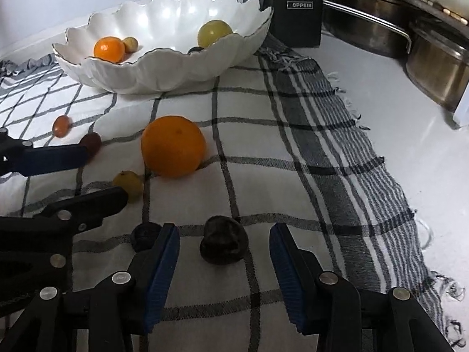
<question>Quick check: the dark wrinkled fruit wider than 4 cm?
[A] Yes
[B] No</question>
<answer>[B] No</answer>
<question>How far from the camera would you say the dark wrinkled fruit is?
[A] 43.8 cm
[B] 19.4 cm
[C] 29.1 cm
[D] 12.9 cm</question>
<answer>[D] 12.9 cm</answer>
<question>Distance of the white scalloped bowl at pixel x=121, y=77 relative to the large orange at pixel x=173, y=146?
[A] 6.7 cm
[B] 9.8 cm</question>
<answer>[B] 9.8 cm</answer>
